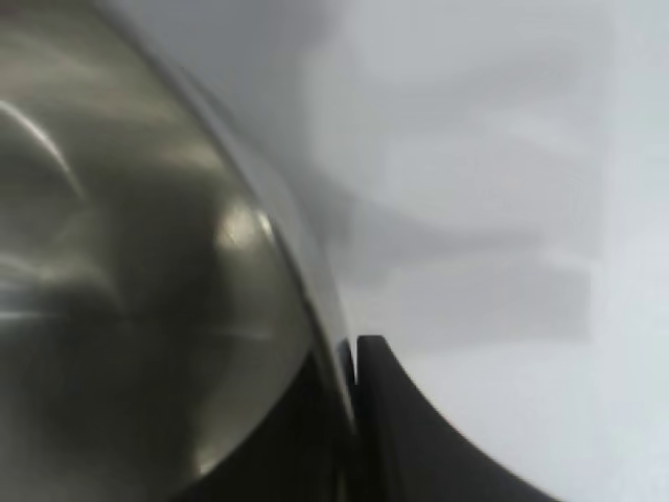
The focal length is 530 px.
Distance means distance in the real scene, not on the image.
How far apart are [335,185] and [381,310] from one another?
0.140 feet

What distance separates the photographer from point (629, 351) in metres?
0.155

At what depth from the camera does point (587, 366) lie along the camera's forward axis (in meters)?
0.158

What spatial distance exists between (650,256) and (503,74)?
0.216 ft

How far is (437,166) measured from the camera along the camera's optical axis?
0.534 feet

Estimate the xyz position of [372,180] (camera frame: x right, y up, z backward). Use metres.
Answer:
(0.011, 0.019, -0.168)

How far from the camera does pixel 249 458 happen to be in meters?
0.073

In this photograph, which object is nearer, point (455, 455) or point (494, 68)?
point (455, 455)

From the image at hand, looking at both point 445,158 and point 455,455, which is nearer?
point 455,455

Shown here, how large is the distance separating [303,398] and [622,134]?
0.390ft

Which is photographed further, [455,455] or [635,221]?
[635,221]

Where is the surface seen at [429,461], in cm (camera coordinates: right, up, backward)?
(1.2, -2.9, -7.2)

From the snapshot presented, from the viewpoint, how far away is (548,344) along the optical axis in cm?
16.0

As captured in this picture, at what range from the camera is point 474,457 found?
0.073 metres

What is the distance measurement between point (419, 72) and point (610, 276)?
3.19 inches

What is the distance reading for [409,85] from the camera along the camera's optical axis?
0.163m

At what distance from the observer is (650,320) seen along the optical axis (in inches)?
6.01

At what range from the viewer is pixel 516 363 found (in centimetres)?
16.3

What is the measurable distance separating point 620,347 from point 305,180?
10.6 cm

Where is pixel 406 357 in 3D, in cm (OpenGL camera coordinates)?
(2.2, -3.8, -17.1)
